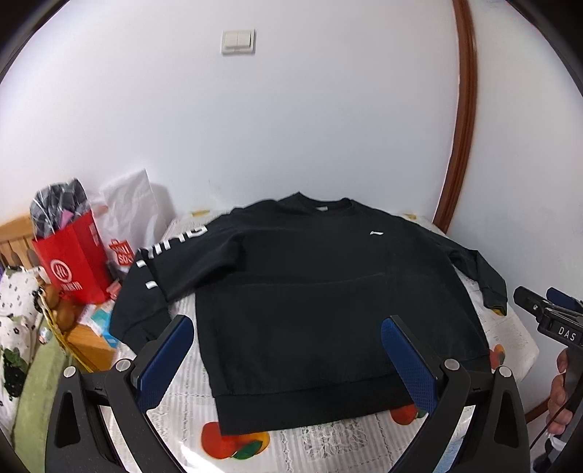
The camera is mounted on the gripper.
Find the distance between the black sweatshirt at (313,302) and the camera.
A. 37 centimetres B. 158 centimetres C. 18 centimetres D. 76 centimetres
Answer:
A.
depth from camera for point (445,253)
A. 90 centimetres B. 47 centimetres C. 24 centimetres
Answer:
B.
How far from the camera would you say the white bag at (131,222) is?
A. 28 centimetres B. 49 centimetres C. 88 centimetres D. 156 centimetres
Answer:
B.
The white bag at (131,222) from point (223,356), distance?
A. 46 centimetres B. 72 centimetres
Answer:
A.
